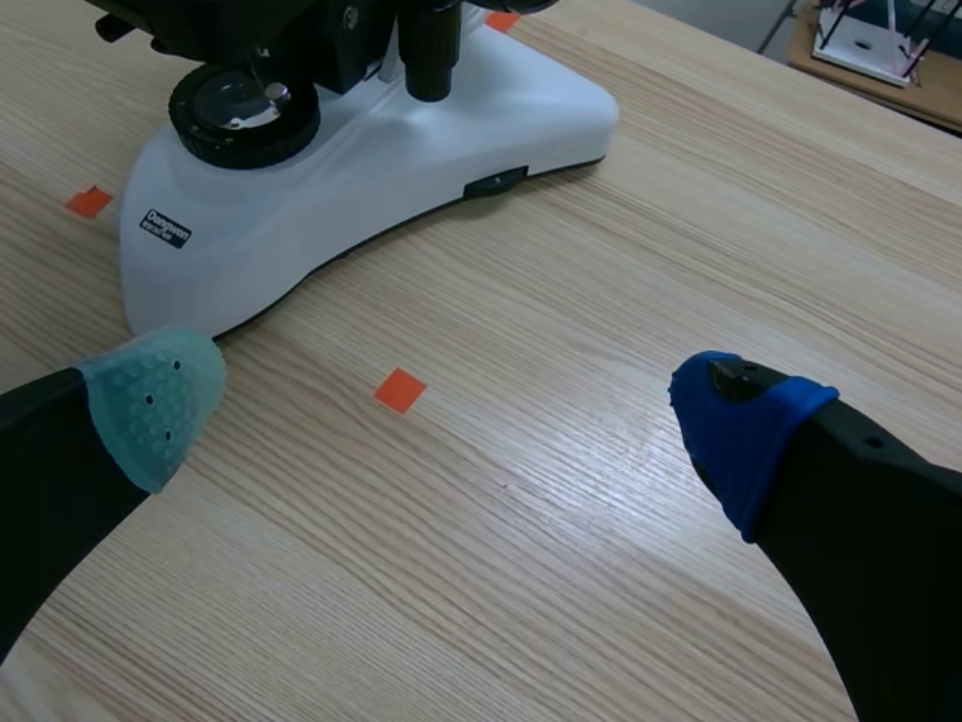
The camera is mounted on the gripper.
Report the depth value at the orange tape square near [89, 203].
33.2 centimetres
